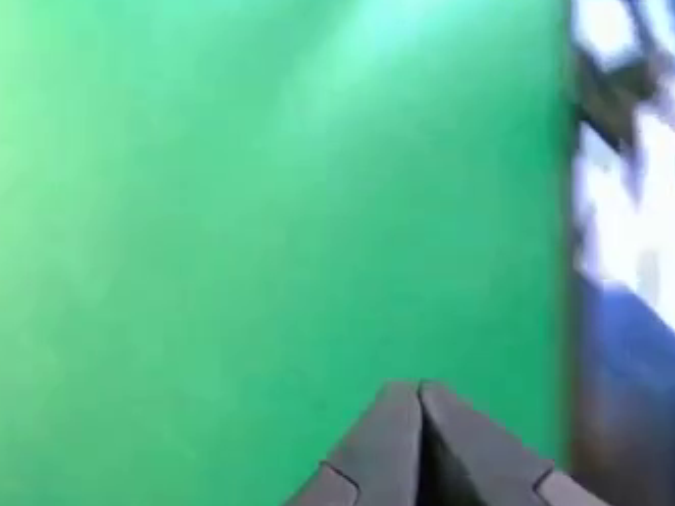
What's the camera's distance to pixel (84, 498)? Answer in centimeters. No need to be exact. 18 centimeters.
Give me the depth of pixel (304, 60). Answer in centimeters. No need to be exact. 29 centimeters.
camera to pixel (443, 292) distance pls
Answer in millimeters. 310 millimeters.
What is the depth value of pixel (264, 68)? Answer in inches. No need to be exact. 11 inches.
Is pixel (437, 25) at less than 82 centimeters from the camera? Yep.
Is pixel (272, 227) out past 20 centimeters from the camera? Yep.
